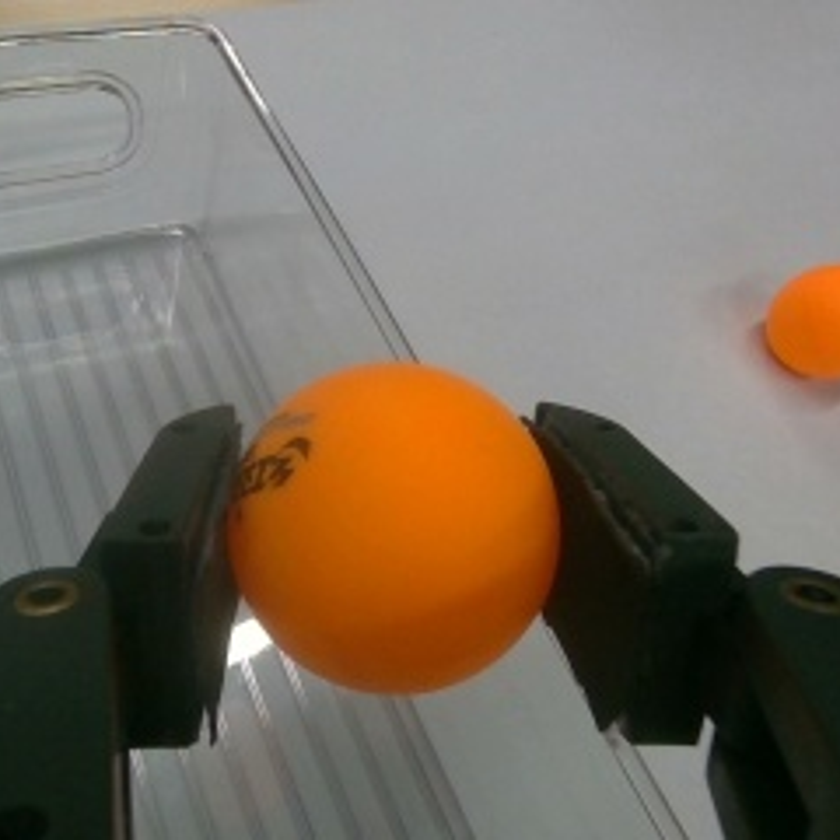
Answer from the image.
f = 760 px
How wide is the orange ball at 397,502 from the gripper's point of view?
About 3.3 centimeters
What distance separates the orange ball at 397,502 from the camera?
About 6.9 centimeters
